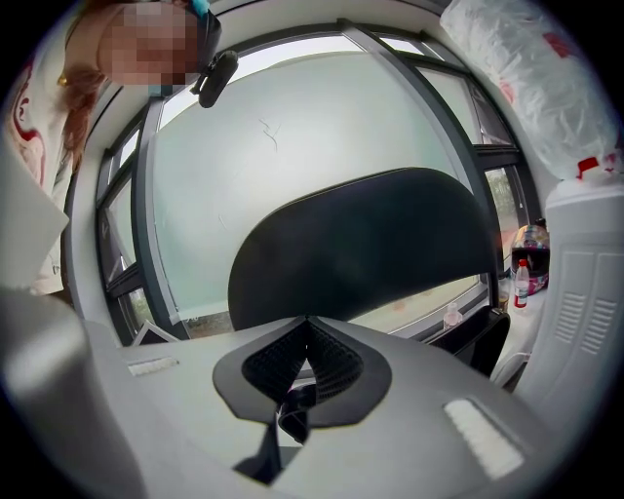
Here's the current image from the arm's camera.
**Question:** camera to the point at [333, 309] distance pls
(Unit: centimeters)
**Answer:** About 18.3 cm.

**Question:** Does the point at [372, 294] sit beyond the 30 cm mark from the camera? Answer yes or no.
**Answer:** No.

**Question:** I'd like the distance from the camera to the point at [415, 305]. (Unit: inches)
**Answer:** About 22.2 in.

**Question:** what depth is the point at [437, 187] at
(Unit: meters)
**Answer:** About 0.161 m.

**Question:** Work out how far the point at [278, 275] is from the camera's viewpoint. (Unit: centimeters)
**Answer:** About 18.2 cm.

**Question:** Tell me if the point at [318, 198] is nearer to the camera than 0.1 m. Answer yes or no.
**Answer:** No.

